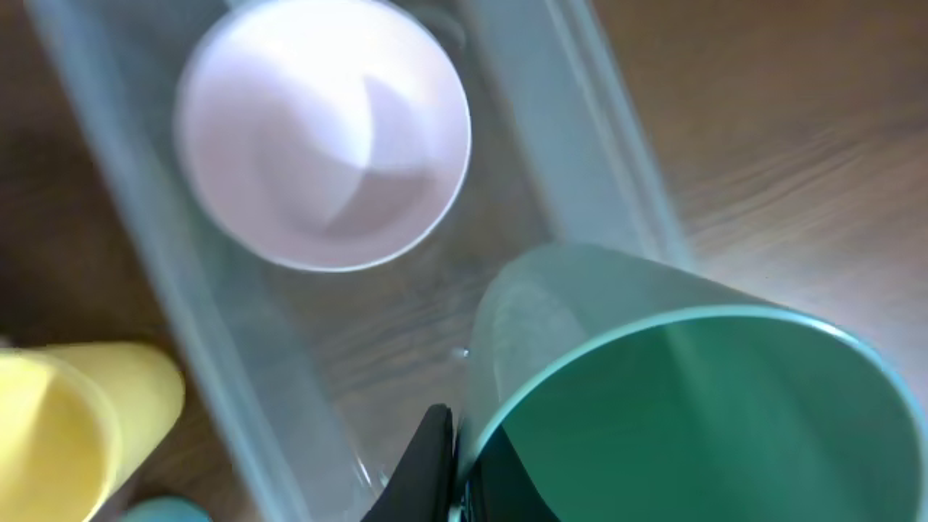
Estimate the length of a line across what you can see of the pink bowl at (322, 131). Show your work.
True size ≈ 12.6 cm
Edges: (176, 136), (470, 136)
Size in the image = 470 - 176 = 294 px
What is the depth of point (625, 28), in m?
0.291
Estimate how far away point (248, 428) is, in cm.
26.5
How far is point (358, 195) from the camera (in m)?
0.246
